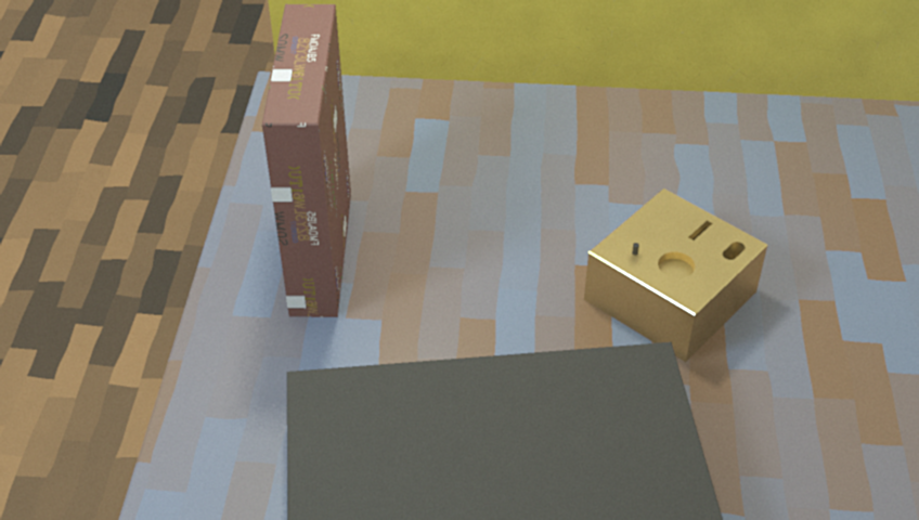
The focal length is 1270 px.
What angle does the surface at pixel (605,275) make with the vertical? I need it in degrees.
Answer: 0
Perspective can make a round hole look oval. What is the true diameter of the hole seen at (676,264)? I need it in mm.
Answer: 23
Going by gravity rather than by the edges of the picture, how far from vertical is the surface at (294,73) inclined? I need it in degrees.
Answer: 90
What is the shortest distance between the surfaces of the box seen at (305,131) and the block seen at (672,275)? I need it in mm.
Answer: 156
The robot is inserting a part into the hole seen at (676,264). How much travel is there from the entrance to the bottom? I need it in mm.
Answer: 6
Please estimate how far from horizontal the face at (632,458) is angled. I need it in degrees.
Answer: 0
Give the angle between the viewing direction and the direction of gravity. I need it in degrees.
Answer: 45
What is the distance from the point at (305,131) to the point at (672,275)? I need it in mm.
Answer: 242
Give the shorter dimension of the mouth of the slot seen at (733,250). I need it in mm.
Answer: 9
